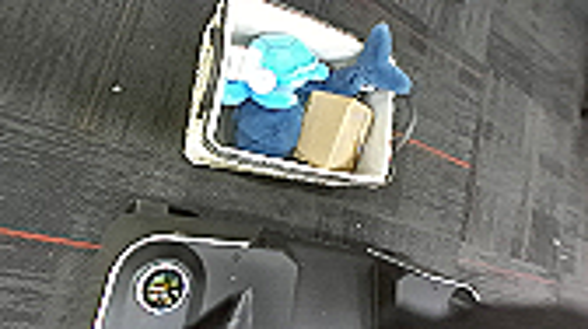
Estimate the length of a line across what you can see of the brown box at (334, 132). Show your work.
True span ≈ 13.4 cm
Edge pixels: (326, 169), (342, 97)
Apparent span = sqrt((342 - 326)^2 + (169 - 97)^2) = 74 px
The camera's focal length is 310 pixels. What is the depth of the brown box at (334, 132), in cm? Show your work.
Depth = focal length * true span / apparent span = 310 * 13.4 / 74 = 56.1 cm
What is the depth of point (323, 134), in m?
0.586
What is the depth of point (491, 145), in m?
1.108
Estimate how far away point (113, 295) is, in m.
0.336
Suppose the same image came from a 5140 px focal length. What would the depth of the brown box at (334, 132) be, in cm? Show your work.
Depth = focal length * true span / apparent span = 5140 * 13.4 / 74 = 930.8 cm
